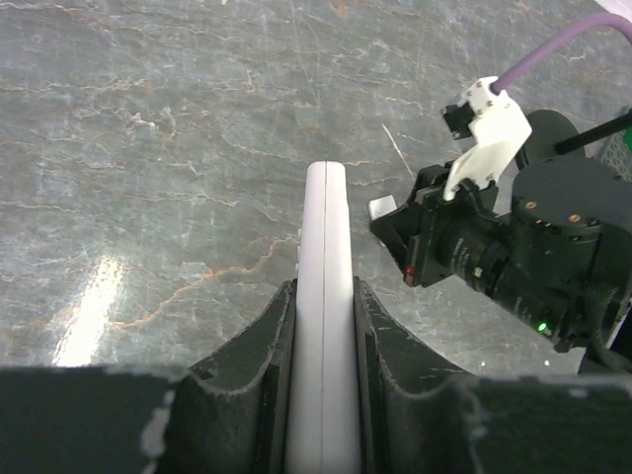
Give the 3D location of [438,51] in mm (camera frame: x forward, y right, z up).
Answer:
(501, 147, 222)

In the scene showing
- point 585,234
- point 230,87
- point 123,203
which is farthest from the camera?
point 230,87

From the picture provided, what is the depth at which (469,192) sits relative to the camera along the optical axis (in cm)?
30.8

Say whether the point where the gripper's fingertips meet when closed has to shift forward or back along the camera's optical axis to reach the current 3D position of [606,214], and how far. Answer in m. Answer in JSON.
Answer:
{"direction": "forward", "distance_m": 0.051}

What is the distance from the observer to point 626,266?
0.21 metres

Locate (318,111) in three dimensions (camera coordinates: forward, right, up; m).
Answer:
(0.433, 0.003, 0.128)

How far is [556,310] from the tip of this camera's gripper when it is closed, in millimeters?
177

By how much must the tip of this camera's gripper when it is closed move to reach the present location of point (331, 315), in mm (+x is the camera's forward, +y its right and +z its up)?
(-37, 0, -1)

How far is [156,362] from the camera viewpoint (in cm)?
35.0

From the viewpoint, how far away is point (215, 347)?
36.8cm

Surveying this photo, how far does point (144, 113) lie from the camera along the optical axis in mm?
373

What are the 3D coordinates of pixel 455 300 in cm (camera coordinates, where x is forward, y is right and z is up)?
(46.1, 15.4, -7.0)

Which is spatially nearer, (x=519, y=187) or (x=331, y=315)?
(x=331, y=315)

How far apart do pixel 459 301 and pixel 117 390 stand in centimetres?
46.7

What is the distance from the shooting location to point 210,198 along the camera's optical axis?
15.09 inches

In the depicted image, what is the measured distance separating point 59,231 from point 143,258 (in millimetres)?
65

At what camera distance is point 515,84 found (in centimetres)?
54.0

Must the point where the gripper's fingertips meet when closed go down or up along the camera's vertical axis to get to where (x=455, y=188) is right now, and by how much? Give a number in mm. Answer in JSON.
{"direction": "up", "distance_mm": 55}

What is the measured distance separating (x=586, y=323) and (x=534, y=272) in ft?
0.15

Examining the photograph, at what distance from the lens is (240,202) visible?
392mm

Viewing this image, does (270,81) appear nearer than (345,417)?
No

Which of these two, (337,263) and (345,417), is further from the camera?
(337,263)

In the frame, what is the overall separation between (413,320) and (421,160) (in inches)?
6.92

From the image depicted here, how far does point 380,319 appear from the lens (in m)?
0.11

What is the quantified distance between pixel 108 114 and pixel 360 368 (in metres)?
0.35

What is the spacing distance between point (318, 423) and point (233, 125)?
350 millimetres

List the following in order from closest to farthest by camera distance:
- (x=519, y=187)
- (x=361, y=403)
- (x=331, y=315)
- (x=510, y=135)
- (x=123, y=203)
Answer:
(x=361, y=403) < (x=331, y=315) < (x=519, y=187) < (x=510, y=135) < (x=123, y=203)
